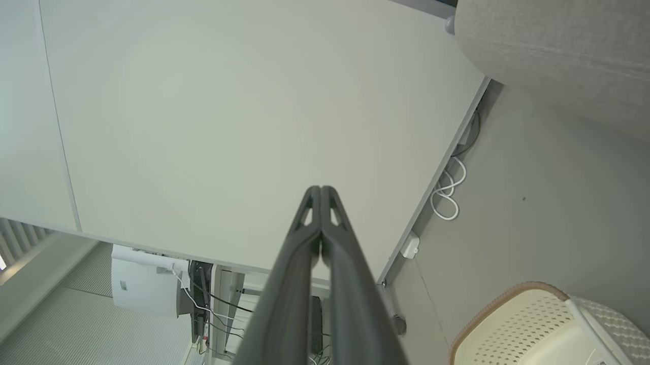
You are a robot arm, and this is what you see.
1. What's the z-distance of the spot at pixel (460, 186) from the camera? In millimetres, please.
Approximately 774 mm.
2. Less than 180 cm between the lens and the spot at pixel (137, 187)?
Yes.
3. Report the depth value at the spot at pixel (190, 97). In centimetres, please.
Approximately 66.2 cm.
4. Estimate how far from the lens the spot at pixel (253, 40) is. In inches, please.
Approximately 23.7 in.
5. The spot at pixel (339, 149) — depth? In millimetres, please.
Approximately 744 mm.
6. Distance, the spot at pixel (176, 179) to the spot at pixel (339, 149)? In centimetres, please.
Approximately 52.4 cm.
